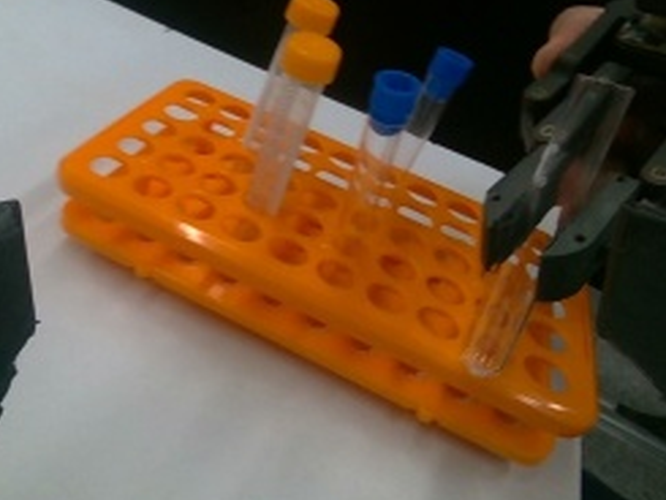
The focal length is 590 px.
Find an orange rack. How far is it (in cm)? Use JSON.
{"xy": [371, 313], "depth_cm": 23.4}
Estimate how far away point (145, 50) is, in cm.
47.6
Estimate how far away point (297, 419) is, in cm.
24.6
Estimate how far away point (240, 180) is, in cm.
28.3
